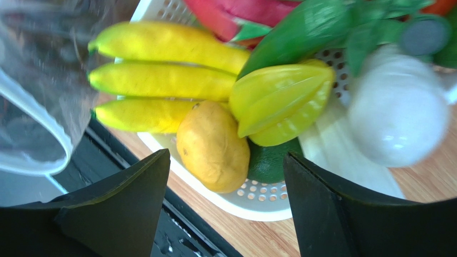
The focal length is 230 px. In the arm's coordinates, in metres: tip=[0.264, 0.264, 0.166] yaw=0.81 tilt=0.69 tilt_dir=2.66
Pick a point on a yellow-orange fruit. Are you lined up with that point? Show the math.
Yellow-orange fruit: pixel (212, 147)
Where the gripper would land if lowered vertically: (238, 134)
Gap right in the picture ≈ -0.021 m
Gap up in the picture ≈ -0.010 m
Picture right, in the arm's axes = (cos(yaw), sin(yaw)) = (cos(0.81), sin(0.81)) = (0.689, 0.724)
Picture up, in the arm's axes = (-sin(yaw), cos(yaw)) = (-0.724, 0.689)
Move = gap right × picture right + gap up × picture up = -0.021 × (0.689, 0.724) + (-0.010) × (-0.724, 0.689) = (-0.007, -0.022) m
Target = tip + move = (0.264, 0.264) + (-0.007, -0.022) = (0.257, 0.242) m
Distance to move = √((-0.007)² + (-0.022)²) = 0.023 m
Lined up (within 0.02 m)? 0.023 ≥ 0.02, so no
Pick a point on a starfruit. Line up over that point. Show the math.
Starfruit: pixel (278, 101)
Where the gripper would land if lowered vertically: (238, 134)
Gap right in the picture ≈ 0.032 m
Gap up in the picture ≈ 0.032 m
Picture right, in the arm's axes = (cos(yaw), sin(yaw)) = (cos(0.81), sin(0.81)) = (0.689, 0.724)
Picture up, in the arm's axes = (-sin(yaw), cos(yaw)) = (-0.724, 0.689)
Move = gap right × picture right + gap up × picture up = 0.032 × (0.689, 0.724) + 0.032 × (-0.724, 0.689) = (-0.001, 0.045) m
Target = tip + move = (0.264, 0.264) + (-0.001, 0.045) = (0.263, 0.309) m
Distance to move = √((-0.001)² + 0.045²) = 0.045 m
Lined up to begin with (within 0.02 m)? 0.045 ≥ 0.02, so no
